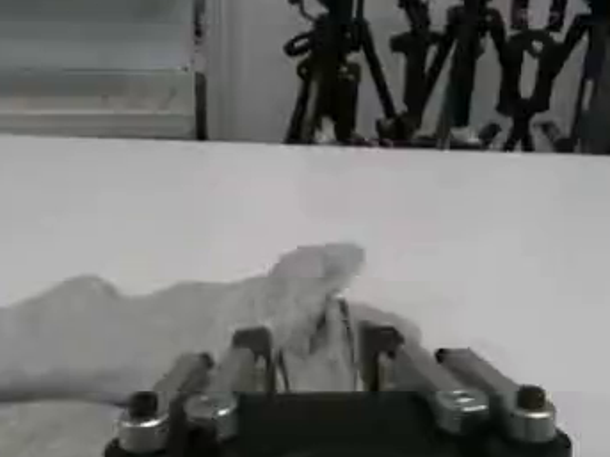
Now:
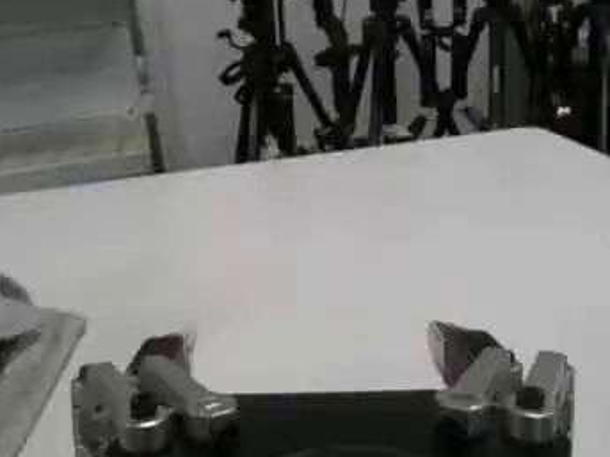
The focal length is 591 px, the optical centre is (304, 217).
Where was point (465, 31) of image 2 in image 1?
[559, 37]
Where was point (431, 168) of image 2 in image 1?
[510, 188]
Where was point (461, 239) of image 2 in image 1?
[546, 292]
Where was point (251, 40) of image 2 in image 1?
[324, 10]
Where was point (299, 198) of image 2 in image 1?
[347, 199]
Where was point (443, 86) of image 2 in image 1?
[525, 94]
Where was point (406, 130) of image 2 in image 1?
[476, 136]
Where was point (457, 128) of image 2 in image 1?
[533, 144]
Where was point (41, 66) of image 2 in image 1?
[100, 7]
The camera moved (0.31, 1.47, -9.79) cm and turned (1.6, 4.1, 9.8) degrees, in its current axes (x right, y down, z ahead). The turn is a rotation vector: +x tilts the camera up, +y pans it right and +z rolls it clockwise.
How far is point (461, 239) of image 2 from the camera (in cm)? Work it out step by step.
In image 1: (546, 292)
Lens distortion: small
Corrected for the turn = (546, 292) rotated by (-1.6, -4.1, -9.8) degrees = (509, 269)
Parallax in x = 509 - 461 = 48 px
Pixels from centre = 509 - 304 = 205 px
Depth = (focal length · move right - pixels from centre · move ahead) / parallax = (591 · 0.31 - 205 · (-9.79)) / 48 = (183.21 - (-2006.95)) / 48 = 2190.16 / 48 = 45.6 cm
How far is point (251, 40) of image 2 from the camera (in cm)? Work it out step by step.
In image 1: (324, 10)
Lens distortion: small
Corrected for the turn = (324, 10) rotated by (-1.6, -4.1, -9.8) degrees = (248, 31)
Parallax in y = 31 - 40 = -9 px, too small to triangulate
Estimated depth ≈ 118.2 cm
